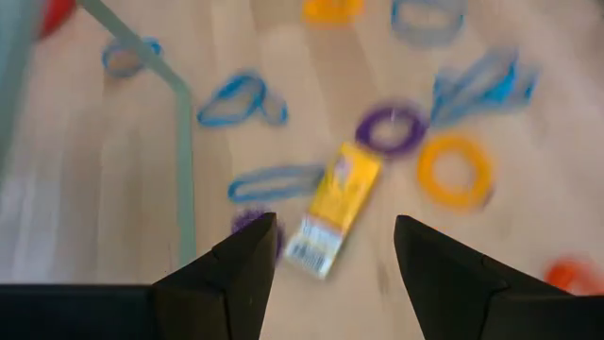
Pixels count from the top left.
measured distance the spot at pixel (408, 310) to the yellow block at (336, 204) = 8.6cm
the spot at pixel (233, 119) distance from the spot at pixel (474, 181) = 20.7cm
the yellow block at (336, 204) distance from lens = 22.9cm
